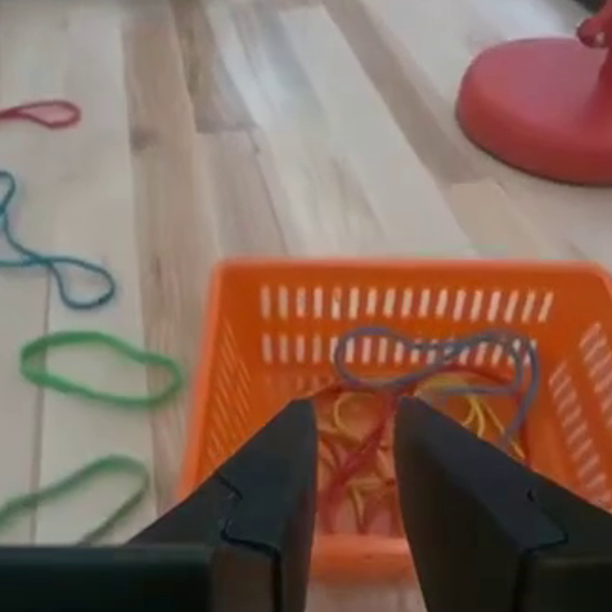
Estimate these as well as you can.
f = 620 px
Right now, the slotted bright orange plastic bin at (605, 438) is fifteen centimetres from the gripper tips.
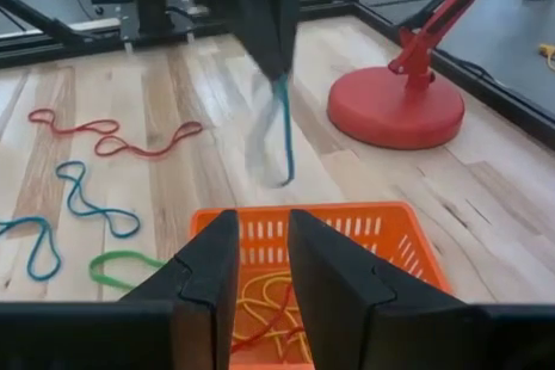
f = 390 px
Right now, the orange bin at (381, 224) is twenty centimetres from the gripper tips.
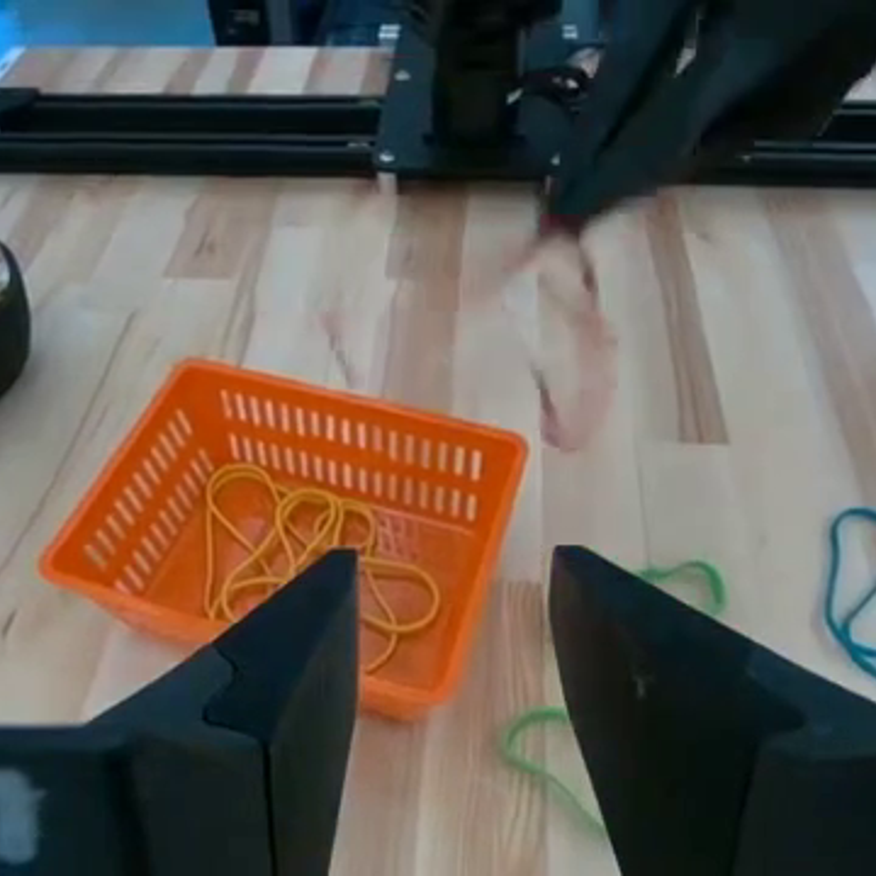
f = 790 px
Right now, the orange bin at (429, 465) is twenty-two centimetres from the gripper tips.
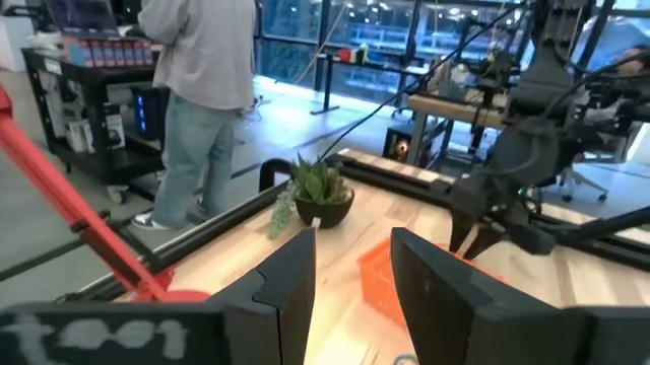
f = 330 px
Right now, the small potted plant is forty centimetres from the gripper tips.
